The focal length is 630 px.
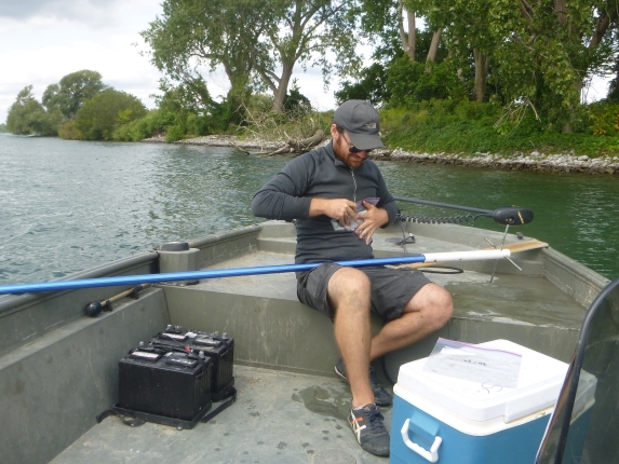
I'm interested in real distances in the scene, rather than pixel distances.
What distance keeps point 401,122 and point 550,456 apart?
2874 centimetres

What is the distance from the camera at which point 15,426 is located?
7.26ft

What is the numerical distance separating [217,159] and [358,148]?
2746 cm

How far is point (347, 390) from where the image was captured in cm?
305

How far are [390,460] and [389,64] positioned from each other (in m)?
36.1

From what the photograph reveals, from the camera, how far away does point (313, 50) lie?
4000 cm

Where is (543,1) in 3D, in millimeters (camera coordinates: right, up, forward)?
(7038, 6930, 18804)

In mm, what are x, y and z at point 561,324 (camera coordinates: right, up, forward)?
(1206, -442, 3045)

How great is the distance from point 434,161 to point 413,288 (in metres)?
23.2

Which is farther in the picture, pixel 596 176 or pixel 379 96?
pixel 379 96

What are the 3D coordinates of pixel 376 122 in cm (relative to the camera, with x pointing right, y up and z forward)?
(32, 52, 299)

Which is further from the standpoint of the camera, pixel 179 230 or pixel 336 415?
pixel 179 230

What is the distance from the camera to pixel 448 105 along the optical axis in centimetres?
2851

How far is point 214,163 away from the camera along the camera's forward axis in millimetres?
27506

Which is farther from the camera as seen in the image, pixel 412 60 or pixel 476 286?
pixel 412 60

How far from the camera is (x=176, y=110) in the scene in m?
45.1

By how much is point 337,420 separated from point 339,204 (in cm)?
96

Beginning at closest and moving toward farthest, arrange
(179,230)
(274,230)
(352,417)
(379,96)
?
(352,417)
(274,230)
(179,230)
(379,96)

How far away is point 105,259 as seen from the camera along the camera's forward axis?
1055 centimetres

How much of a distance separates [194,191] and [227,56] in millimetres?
24543

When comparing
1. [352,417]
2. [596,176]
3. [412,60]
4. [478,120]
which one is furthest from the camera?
[412,60]

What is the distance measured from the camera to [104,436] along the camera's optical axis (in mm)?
2570

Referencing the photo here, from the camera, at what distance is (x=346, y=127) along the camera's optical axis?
2.99m
